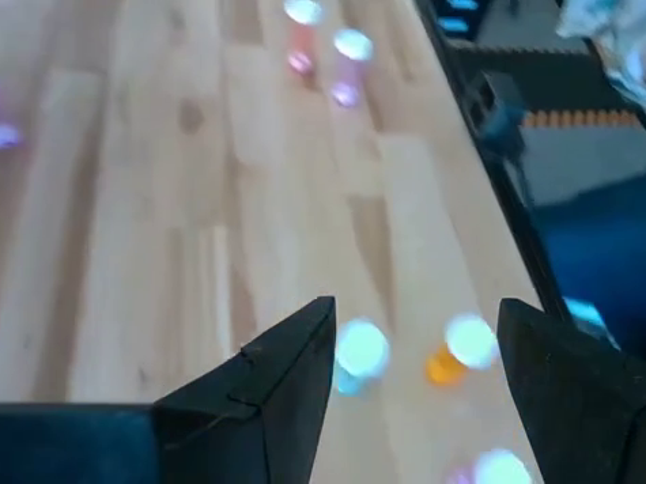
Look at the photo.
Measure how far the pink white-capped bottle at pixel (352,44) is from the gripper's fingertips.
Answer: Roughly 32.1 cm.
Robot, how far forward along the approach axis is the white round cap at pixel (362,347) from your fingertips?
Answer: Roughly 10.4 cm.
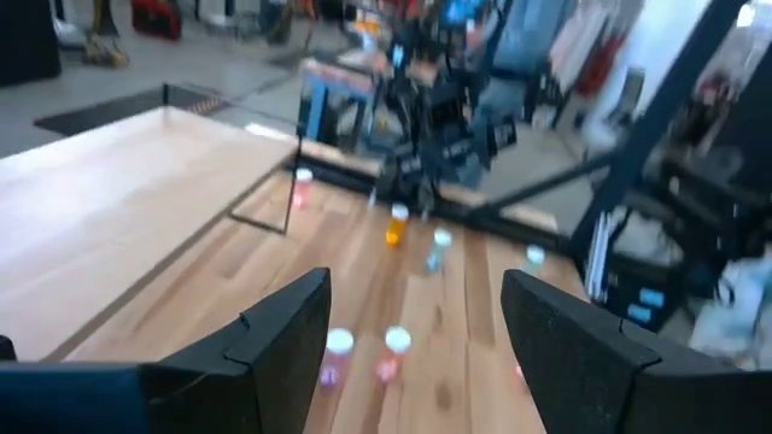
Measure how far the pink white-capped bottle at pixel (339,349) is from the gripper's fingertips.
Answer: Roughly 30.0 cm.
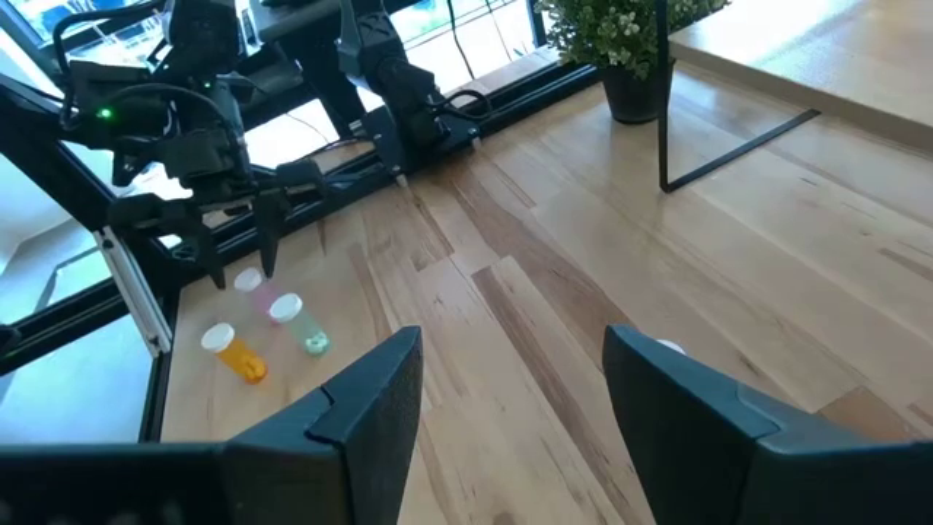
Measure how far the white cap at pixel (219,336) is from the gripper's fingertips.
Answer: Roughly 37.7 cm.
